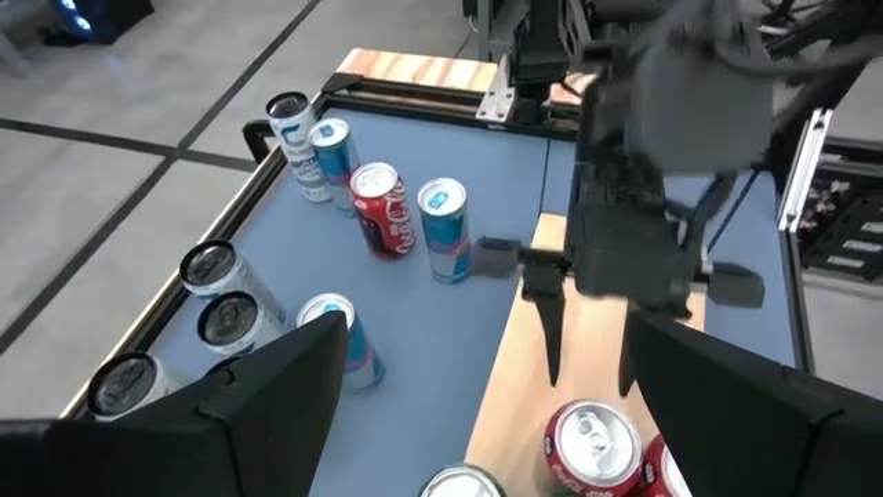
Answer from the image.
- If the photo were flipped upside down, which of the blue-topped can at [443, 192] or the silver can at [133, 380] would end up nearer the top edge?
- The silver can
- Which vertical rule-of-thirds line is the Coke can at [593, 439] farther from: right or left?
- Left
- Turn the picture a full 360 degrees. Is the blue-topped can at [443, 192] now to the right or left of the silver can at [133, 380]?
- Right
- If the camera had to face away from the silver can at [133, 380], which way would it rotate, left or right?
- Right
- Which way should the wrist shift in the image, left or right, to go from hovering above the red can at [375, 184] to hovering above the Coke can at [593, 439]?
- Right
